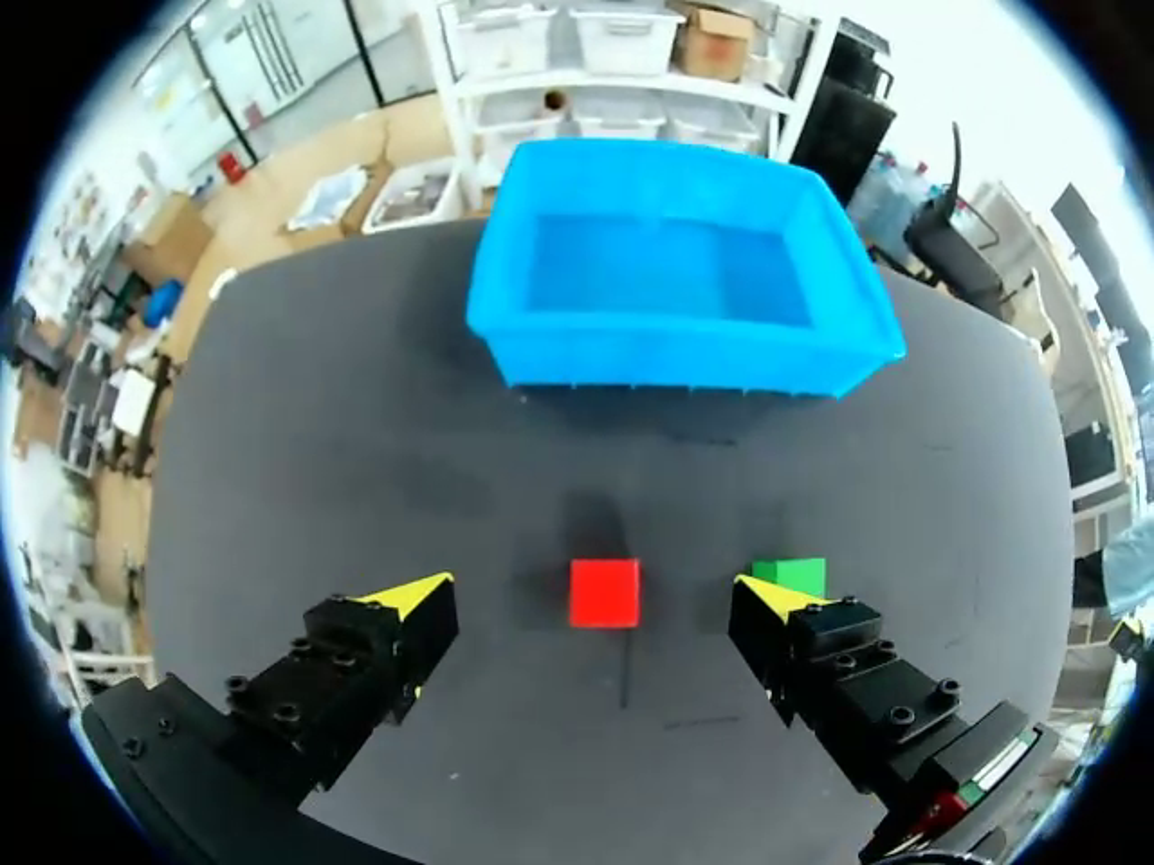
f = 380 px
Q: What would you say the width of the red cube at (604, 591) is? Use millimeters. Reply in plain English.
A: Width-wise, the red cube at (604, 591) comes in at 31 mm.
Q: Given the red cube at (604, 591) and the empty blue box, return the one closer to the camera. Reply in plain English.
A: Of the red cube at (604, 591) and the empty blue box, the lower depth value goes to the red cube.
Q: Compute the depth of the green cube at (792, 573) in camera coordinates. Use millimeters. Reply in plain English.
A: The distance between the lens and the green cube at (792, 573) is 161 mm.
